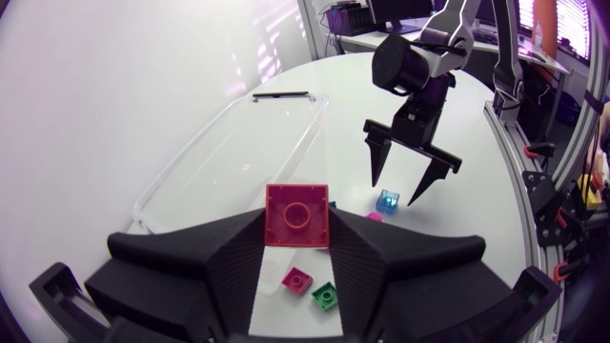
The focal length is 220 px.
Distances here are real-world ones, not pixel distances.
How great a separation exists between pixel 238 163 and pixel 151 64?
0.433m

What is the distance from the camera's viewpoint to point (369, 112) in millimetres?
555

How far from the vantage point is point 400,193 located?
0.349m

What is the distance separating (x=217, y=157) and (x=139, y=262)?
0.324 m

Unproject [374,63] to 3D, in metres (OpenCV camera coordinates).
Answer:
(0.098, -0.116, 0.243)

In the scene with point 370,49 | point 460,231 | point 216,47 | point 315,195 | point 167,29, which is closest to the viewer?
point 315,195

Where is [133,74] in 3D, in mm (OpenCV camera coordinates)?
(-446, -222, 441)

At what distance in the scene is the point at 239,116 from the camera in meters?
0.382

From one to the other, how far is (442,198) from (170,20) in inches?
33.57

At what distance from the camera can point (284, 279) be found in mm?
269

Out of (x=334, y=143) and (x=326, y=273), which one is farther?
(x=334, y=143)

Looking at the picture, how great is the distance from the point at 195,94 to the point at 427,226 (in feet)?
2.428

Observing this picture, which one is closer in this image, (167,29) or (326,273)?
(326,273)

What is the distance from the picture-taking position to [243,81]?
0.882m

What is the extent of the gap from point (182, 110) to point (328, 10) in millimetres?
1218

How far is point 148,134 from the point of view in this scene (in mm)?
514

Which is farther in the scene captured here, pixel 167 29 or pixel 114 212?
pixel 167 29

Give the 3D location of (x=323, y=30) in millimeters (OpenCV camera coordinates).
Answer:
(206, -938, 1415)

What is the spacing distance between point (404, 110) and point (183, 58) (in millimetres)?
664

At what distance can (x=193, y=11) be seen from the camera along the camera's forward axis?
577 millimetres

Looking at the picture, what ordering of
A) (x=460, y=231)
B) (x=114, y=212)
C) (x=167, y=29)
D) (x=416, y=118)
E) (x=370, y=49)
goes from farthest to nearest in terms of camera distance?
(x=370, y=49) → (x=167, y=29) → (x=114, y=212) → (x=460, y=231) → (x=416, y=118)

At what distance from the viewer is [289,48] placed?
120.7 cm

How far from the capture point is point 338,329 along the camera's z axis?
0.213 metres
